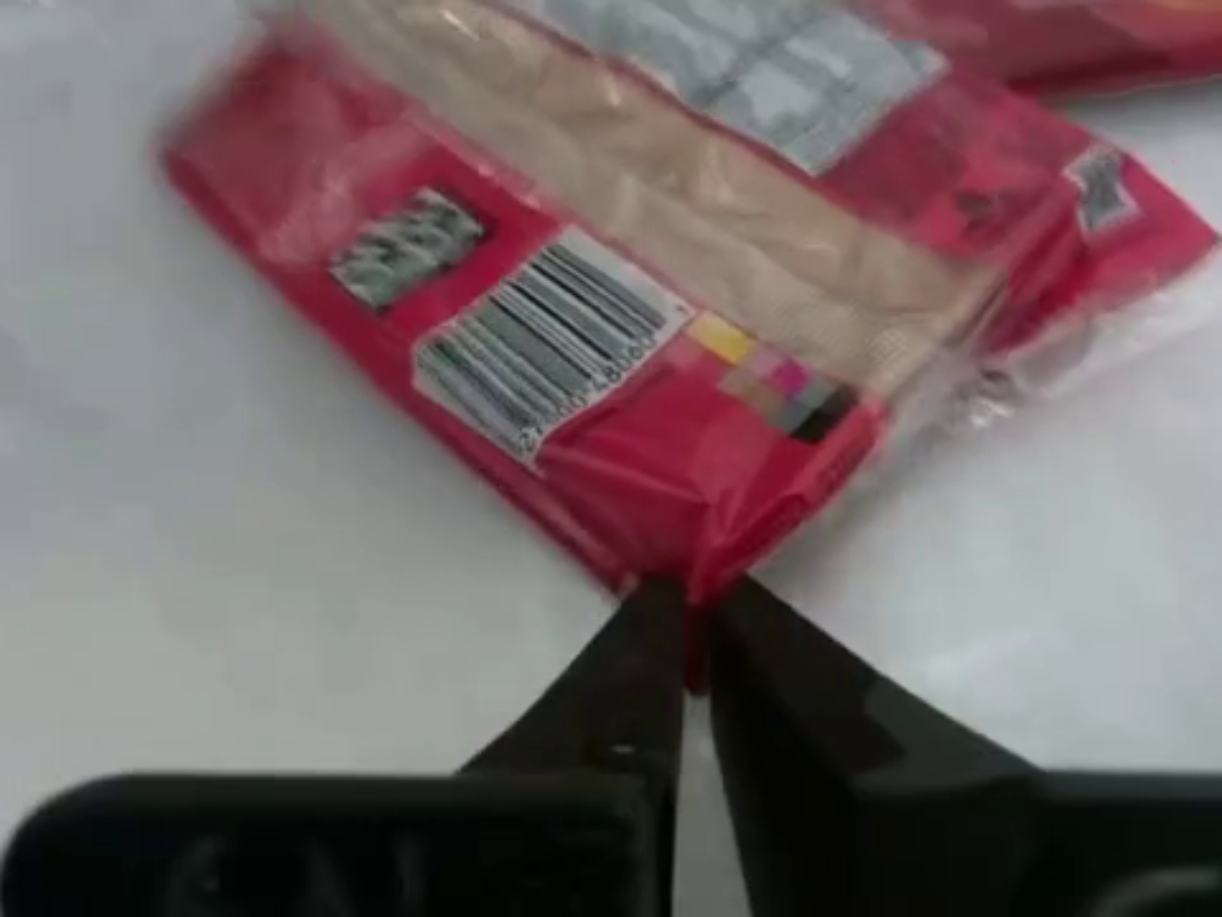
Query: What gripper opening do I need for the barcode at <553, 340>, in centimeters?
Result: 3.4 cm
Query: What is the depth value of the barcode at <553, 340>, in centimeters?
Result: 11.7 cm
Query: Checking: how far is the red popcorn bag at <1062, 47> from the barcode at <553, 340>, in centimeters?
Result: 10.2 cm
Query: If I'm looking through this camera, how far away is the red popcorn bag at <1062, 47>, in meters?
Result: 0.139 m
